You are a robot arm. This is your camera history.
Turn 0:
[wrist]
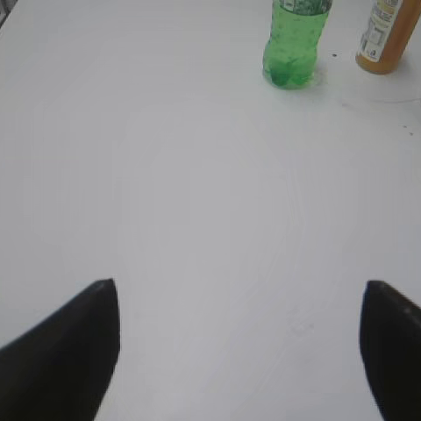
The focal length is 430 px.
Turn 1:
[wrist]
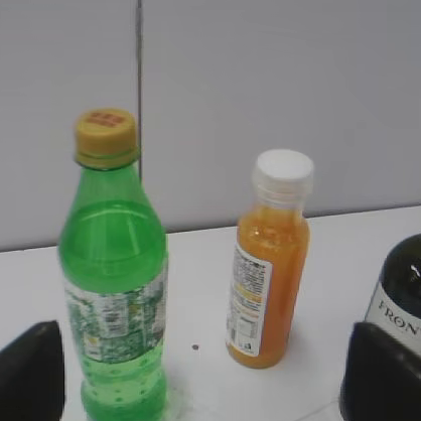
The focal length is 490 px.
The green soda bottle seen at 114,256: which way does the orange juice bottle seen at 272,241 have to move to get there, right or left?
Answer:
Left
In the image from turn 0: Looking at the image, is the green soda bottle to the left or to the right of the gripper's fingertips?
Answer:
Right
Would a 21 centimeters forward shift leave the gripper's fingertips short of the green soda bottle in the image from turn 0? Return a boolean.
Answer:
True
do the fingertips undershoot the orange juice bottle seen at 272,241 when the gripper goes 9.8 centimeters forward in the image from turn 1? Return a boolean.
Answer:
True
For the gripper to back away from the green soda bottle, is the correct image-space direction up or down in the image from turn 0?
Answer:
Down
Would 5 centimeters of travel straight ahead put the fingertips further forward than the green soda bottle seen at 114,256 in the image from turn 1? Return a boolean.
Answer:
False
